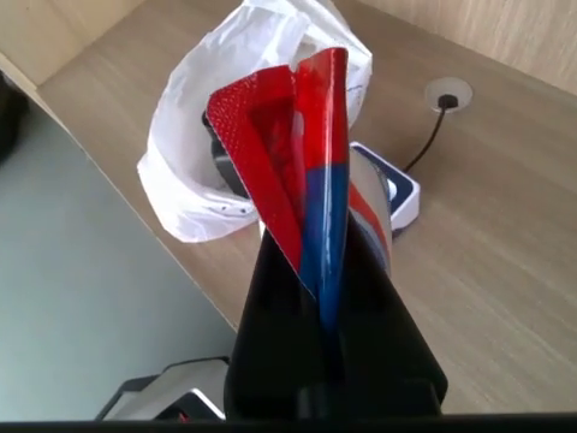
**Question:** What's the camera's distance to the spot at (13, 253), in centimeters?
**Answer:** 143.8 centimeters.

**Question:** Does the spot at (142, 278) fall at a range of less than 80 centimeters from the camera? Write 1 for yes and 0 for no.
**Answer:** 0

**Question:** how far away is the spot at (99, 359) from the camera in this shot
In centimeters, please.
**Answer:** It's roughly 119.9 centimeters from the lens.

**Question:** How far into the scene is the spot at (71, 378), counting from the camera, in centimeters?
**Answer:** I'd say 118.8 centimeters.

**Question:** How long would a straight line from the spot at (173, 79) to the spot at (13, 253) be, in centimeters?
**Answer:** Around 131.9 centimeters.

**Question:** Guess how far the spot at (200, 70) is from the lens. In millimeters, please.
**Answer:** Depth: 548 millimeters.

